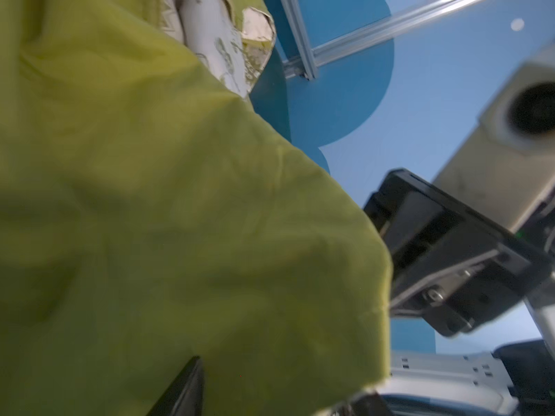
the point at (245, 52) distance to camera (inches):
16
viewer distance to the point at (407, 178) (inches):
6
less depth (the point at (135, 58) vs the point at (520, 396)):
point at (135, 58)
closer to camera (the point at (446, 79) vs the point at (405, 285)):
point at (405, 285)
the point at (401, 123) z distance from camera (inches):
27
